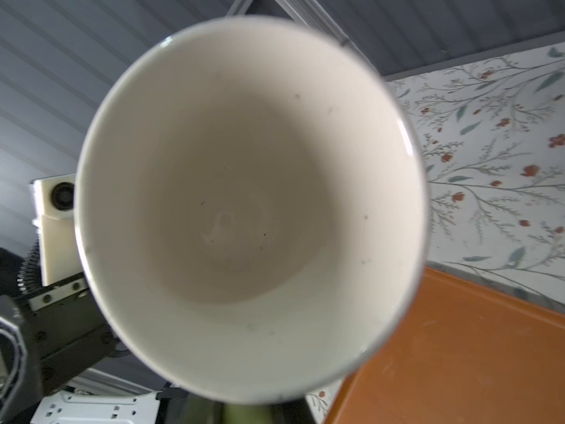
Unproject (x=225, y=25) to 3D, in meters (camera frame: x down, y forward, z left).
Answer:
(-0.041, 0.060, 0.013)

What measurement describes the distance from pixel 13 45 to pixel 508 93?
85.2 centimetres

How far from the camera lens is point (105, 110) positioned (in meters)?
0.056

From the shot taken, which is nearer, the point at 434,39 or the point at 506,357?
the point at 506,357

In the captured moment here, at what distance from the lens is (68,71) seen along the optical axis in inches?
19.43

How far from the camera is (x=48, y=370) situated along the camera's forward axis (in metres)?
0.167

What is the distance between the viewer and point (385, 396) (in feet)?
1.134

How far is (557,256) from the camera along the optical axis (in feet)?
0.985

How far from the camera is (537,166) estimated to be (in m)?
0.350

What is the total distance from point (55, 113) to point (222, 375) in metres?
0.679

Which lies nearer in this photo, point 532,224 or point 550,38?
point 532,224

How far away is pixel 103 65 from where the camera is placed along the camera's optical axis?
515 millimetres

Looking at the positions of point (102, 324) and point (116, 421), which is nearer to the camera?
point (102, 324)

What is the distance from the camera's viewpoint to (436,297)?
0.358m

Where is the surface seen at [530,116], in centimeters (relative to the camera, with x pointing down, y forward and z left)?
(-11.5, 38.3, -31.2)

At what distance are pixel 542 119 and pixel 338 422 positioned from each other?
435mm

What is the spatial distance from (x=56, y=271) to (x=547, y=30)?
0.689m
